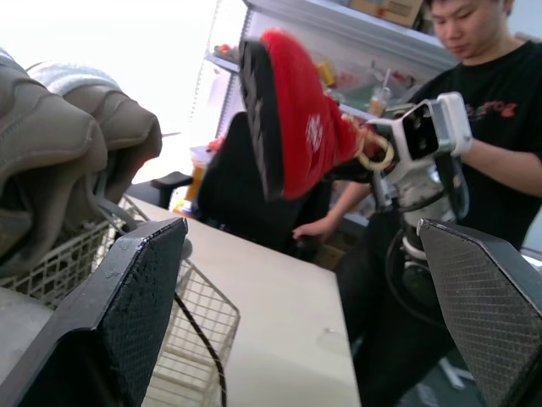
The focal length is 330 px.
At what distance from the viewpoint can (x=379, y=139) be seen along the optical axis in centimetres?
26.3

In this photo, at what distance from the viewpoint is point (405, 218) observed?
35.3cm

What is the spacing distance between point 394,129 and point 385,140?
0.014 m

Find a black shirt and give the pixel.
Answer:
[500,127]

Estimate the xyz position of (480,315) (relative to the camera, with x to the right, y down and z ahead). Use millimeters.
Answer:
(46, 25, 72)

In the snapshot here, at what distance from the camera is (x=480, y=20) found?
0.770 metres

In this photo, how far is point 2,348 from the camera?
4.54 inches

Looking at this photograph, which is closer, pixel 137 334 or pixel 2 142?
pixel 137 334

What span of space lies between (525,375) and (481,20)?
37.45 inches

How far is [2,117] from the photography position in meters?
0.153

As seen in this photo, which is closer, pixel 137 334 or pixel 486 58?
pixel 137 334

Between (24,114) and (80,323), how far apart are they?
148 millimetres

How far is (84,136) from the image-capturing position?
17.1 centimetres

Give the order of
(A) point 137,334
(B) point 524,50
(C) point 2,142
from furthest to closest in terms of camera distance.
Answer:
(B) point 524,50
(C) point 2,142
(A) point 137,334

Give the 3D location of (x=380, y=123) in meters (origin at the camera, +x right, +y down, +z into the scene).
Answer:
(0.089, -0.065, 0.274)

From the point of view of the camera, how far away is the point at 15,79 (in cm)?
16.7

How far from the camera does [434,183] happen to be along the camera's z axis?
293 mm

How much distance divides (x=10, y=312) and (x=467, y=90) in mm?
987
